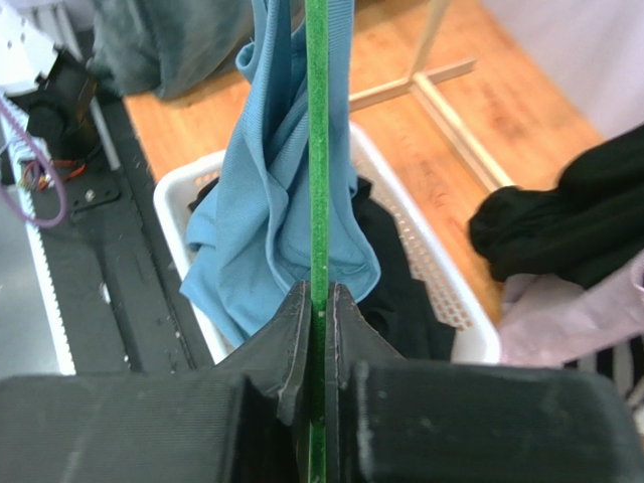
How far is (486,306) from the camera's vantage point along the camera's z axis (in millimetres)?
575

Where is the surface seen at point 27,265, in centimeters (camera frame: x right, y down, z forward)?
(-36.0, 2.9, 52.2)

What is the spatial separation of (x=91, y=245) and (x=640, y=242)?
0.572m

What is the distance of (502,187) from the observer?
596 mm

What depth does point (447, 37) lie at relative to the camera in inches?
31.53

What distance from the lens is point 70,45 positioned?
689 mm

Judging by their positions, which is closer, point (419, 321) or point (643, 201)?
point (643, 201)

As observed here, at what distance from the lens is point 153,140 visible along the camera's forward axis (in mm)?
628

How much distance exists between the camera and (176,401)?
0.033 metres

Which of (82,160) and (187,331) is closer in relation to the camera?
(187,331)

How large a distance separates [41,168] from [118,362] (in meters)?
0.293

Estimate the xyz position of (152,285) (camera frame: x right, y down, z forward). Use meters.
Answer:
(-0.210, 0.054, 0.533)

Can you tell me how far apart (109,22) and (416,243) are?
51.3cm

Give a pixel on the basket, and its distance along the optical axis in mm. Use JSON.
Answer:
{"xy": [176, 196], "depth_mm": 488}

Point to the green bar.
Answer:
[317,151]

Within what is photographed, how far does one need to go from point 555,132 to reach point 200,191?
1.951 ft

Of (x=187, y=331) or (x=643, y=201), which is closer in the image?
(x=643, y=201)

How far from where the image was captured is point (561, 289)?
0.423 m

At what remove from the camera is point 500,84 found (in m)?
0.764
